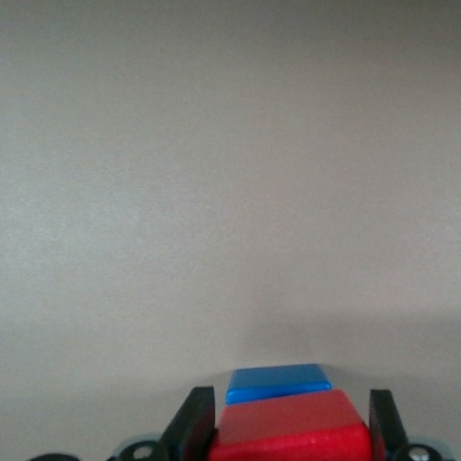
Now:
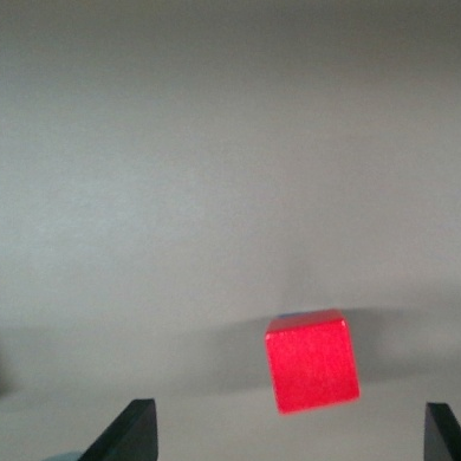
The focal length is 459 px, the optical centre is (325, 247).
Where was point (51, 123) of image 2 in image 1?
out of view
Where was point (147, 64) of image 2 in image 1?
[74, 3]
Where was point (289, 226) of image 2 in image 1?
[259, 244]
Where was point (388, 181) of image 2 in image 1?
[398, 192]
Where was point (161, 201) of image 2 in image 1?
[76, 196]
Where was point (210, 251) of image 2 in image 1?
[144, 272]
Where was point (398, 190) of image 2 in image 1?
[412, 206]
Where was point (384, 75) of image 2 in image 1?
[401, 52]
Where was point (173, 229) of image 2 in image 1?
[90, 238]
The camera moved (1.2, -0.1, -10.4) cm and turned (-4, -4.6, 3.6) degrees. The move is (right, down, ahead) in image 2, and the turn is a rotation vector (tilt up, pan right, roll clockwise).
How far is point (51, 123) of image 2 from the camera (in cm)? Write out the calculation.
Match in image 1: out of view, so can't triangulate
Depth: about 35.7 cm
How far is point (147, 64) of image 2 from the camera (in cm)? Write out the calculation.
Match in image 1: (74, 3)
Lens distortion: small
Corrected for the turn = (74, 3) rotated by (4, 4.6, -3.6) degrees = (96, -13)
Shift in y = -13 - 64 = -77 px
Pixels from centre = -13 - 247 = -260 px
Depth = (focal length * move down - pixels from centre * move ahead) / shift = (459 * (-0.1) - (-260) * (-10.4)) / (-77) = (-45.9 - 2704) / (-77) = -2749.9 / (-77) = 35.7 cm
